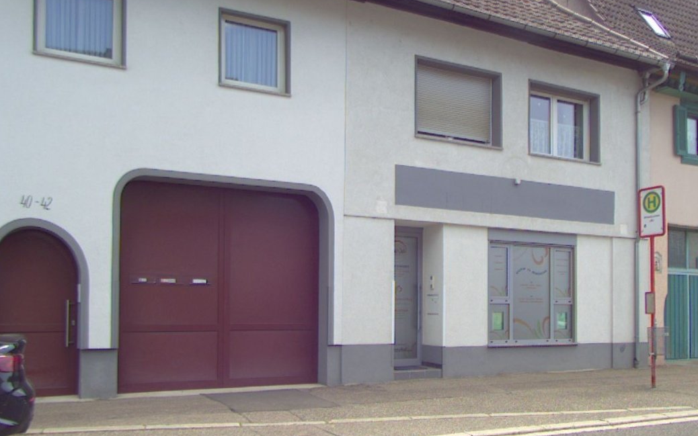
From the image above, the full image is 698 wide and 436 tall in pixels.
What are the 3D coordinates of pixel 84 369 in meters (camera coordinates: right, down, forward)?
(-3.52, 1.93, 8.70)

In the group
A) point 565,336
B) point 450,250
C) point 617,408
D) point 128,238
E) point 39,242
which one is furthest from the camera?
point 565,336

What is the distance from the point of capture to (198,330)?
382 inches

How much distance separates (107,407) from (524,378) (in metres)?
6.53

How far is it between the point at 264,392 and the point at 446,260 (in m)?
4.20

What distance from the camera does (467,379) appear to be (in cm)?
1060

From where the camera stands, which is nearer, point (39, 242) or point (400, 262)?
point (39, 242)

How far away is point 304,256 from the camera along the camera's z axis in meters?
10.6

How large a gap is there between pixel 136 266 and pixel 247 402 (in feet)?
8.74

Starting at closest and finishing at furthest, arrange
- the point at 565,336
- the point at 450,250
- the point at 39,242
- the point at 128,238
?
the point at 39,242 → the point at 128,238 → the point at 450,250 → the point at 565,336

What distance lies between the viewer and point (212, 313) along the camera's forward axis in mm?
9845

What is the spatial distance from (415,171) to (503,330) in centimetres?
331

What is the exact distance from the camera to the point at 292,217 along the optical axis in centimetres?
1063

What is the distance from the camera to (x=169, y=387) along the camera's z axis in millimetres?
9349

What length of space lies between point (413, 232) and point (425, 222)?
32 cm

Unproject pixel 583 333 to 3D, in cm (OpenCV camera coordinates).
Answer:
(463, 219, 1287)

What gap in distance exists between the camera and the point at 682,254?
49.4 feet

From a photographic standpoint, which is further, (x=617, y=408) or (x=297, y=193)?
(x=297, y=193)

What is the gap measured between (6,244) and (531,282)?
8803mm

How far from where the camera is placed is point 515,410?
794 cm

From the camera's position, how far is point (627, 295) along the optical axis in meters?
13.4

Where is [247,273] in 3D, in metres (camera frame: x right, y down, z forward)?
(-1.57, 0.82, 10.17)

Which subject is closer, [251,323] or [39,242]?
[39,242]
